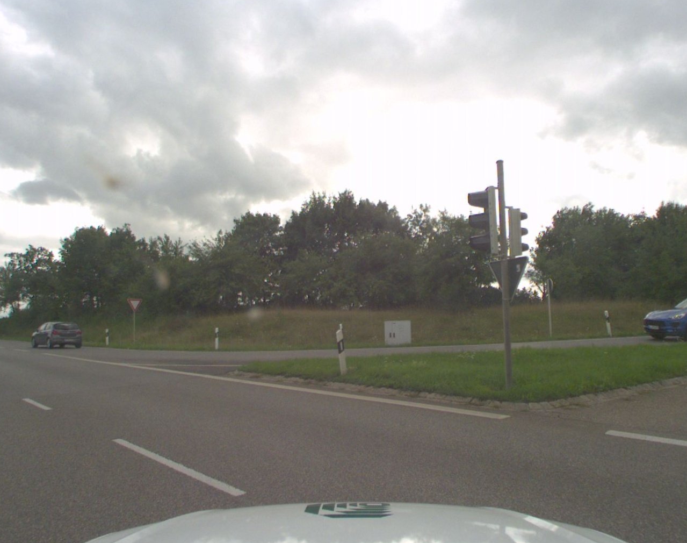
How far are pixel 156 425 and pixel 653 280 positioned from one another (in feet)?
116

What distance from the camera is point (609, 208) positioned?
49.3 meters

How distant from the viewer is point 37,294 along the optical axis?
186 feet

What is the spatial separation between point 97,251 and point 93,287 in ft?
11.4

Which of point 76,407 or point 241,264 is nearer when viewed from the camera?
point 76,407

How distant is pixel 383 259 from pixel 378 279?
1.65m

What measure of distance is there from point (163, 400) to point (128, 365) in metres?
8.14

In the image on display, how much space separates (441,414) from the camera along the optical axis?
7233 mm

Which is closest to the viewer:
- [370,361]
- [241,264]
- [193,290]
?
[370,361]

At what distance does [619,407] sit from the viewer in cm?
743

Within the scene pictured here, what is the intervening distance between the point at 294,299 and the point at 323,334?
24.0 metres

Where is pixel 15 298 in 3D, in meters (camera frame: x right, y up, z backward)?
(-37.25, -3.06, -58.74)

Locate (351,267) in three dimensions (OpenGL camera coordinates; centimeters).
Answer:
(53, 24, -3774)

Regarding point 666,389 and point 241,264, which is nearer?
point 666,389

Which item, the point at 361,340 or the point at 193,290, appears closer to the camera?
the point at 361,340

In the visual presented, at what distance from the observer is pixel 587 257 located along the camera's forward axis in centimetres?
4261

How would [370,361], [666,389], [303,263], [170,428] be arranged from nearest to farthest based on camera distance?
[170,428] < [666,389] < [370,361] < [303,263]

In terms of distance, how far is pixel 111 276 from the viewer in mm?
48788

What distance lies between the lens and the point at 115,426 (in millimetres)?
7167

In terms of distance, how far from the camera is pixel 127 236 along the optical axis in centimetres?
5573

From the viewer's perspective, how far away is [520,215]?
9.08 meters

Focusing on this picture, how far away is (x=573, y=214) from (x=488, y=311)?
24.5 m

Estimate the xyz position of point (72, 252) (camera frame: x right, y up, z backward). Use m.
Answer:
(-26.31, 1.76, -50.53)
